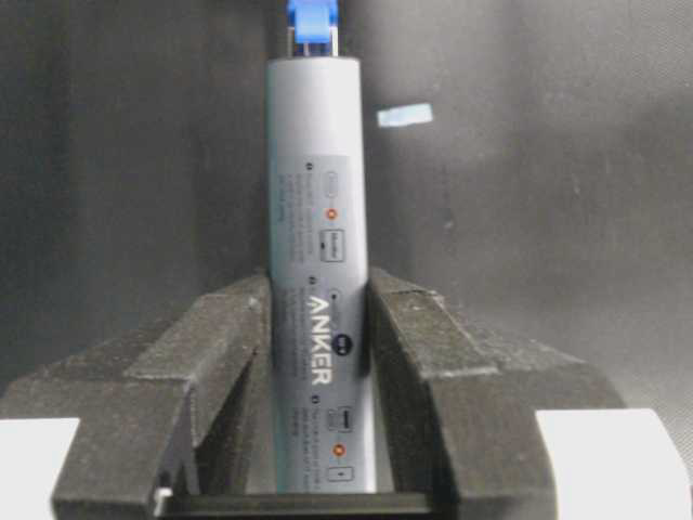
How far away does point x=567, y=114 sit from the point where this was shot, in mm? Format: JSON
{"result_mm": 211}
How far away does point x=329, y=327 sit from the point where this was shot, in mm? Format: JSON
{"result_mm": 150}
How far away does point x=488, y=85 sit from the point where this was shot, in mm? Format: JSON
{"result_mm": 214}
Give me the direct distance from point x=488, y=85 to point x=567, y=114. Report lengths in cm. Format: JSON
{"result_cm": 2.6}
